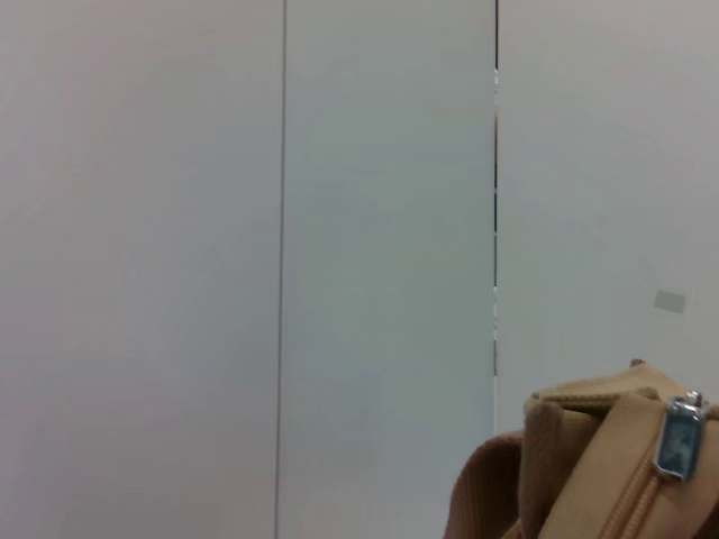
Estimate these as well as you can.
> Find the depth of the grey panelled wall at (382, 225).
65.1cm
> Guess how far point (352, 518) is from the lens.
60.2cm
> Depth estimate for point (346, 43), please.
60.5cm
